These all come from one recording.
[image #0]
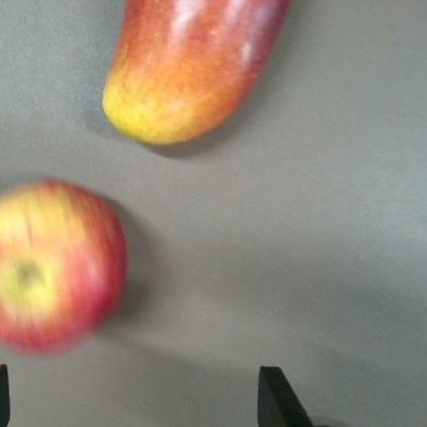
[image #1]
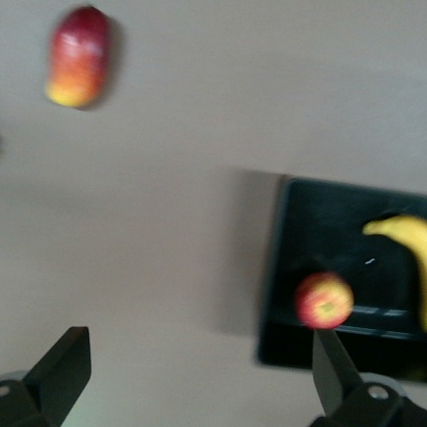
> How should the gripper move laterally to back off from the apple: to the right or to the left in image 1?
left
